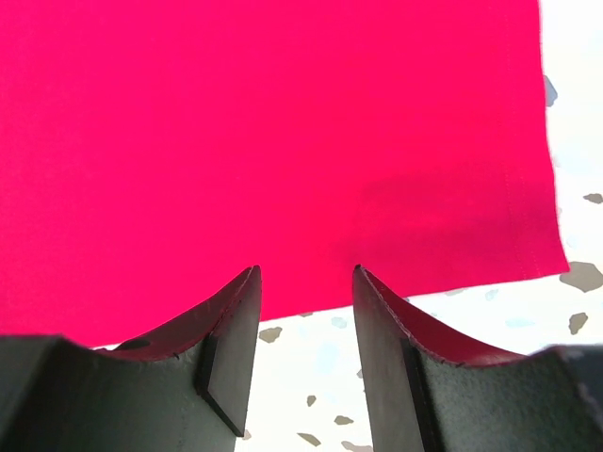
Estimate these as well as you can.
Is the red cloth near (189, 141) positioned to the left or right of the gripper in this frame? Left
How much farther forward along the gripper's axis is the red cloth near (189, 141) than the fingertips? 4.6 inches
